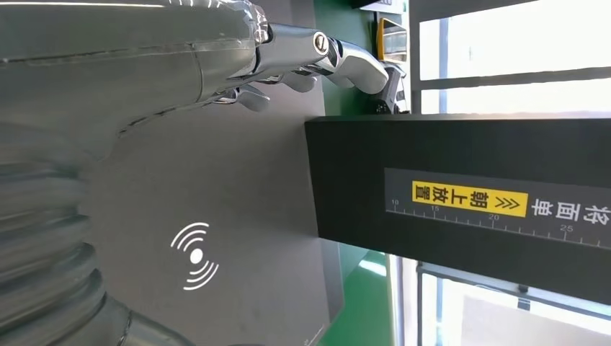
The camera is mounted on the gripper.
From the look of it, the surface at (x=182, y=326) is 22.8cm from the camera.
